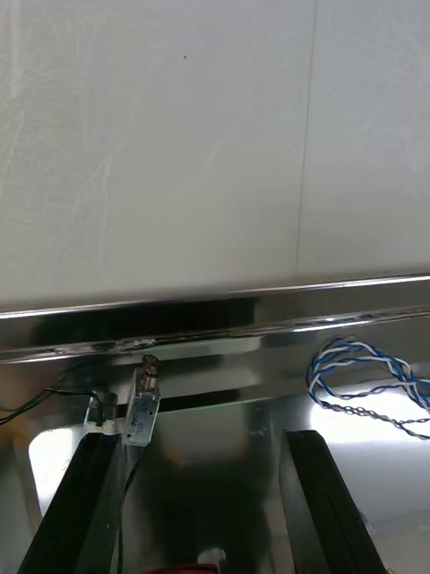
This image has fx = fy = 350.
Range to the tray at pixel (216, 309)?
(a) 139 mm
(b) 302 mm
a
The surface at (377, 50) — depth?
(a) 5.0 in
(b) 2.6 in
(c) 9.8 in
a
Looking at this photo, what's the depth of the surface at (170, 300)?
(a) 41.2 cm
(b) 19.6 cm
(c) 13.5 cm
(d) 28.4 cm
c
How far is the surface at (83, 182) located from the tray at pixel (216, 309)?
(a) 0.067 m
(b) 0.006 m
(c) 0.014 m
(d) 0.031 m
a
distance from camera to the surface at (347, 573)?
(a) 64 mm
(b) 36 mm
a
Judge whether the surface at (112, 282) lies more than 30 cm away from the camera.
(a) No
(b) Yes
a
